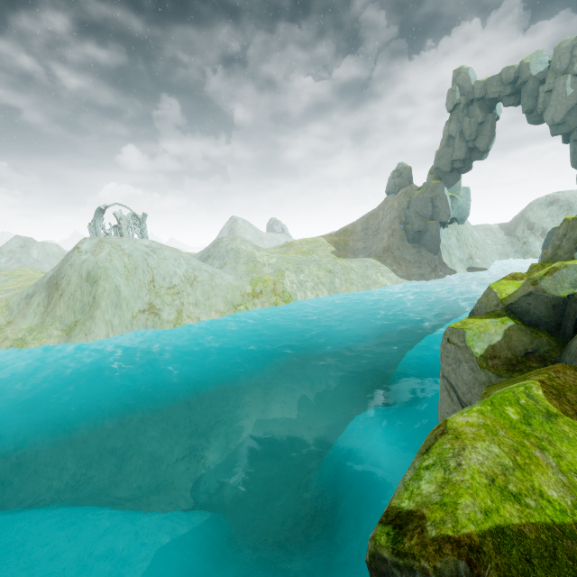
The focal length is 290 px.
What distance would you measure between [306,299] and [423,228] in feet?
78.9

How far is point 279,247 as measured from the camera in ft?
179

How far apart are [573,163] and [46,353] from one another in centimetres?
6101

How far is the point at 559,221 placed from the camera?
197 ft

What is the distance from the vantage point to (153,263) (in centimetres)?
2931

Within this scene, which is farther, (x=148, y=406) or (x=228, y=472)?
(x=148, y=406)

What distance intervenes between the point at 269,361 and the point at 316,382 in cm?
500

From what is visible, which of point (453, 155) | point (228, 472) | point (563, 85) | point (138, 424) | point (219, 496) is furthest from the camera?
point (453, 155)

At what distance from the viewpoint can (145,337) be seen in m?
26.8

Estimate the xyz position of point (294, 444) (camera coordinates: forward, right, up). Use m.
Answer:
(21.39, 0.43, -11.53)

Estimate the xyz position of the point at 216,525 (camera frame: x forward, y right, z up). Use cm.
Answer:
(1193, -296, -979)

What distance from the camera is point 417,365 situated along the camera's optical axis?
66.7ft

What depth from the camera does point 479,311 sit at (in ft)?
39.6

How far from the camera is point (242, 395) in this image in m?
23.7

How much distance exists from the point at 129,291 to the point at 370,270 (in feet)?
100

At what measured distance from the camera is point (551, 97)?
1335 inches

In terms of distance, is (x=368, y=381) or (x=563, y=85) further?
(x=563, y=85)

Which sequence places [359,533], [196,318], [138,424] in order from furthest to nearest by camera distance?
1. [196,318]
2. [138,424]
3. [359,533]

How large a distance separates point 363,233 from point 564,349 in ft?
157

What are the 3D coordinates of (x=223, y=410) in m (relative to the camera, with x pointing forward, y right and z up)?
(22.80, -5.16, -9.65)

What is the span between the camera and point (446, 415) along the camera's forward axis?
10438 millimetres

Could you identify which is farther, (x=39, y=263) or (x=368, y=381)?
(x=39, y=263)

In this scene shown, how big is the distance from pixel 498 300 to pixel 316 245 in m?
41.1
